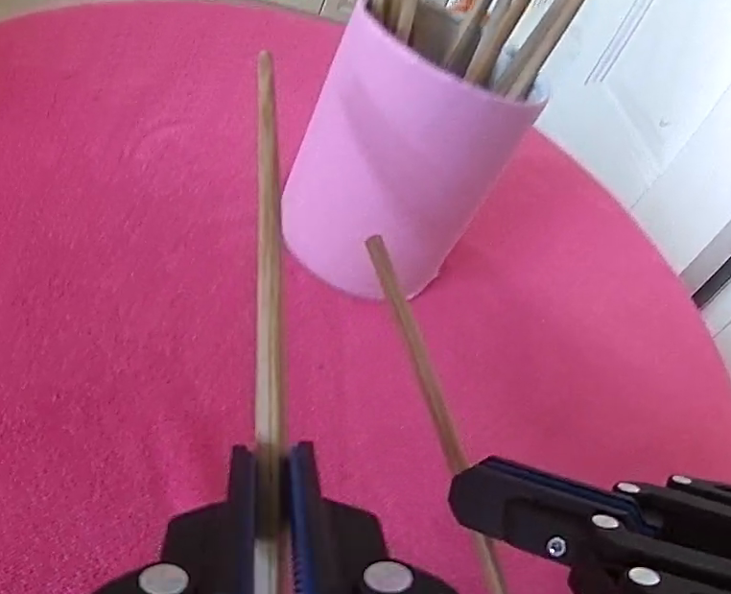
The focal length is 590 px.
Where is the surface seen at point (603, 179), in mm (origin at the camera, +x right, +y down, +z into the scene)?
(320, -154, 733)

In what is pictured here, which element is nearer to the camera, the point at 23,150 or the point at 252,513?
the point at 252,513

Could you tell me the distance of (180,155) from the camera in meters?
0.282

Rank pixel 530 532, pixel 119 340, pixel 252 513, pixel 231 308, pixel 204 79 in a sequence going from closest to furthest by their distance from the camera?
pixel 252 513 < pixel 530 532 < pixel 119 340 < pixel 231 308 < pixel 204 79

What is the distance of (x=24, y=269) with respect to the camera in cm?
20.5

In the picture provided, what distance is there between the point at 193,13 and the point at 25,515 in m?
0.364

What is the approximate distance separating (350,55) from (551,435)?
187 millimetres

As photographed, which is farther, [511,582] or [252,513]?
[511,582]

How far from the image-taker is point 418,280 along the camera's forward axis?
27.6 centimetres

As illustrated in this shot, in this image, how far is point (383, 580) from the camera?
7.8 cm

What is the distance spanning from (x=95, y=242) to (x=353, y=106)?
120 mm

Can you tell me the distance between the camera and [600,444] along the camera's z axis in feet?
0.891

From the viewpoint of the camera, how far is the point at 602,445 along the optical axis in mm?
272

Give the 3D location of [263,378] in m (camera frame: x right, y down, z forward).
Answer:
(-0.025, 0.020, 0.143)

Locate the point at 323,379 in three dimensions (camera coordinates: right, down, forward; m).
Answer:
(-0.016, 0.032, 0.232)

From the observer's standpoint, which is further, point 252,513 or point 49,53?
point 49,53

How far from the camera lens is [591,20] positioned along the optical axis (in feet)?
2.690

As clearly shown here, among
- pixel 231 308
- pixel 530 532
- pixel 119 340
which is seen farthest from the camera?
pixel 231 308

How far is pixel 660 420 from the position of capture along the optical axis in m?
0.304

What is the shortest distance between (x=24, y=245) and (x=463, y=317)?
0.665ft

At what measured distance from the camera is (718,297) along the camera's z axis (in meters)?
0.550

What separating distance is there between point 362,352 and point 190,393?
7.7 centimetres

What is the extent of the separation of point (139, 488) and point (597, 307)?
0.277 meters
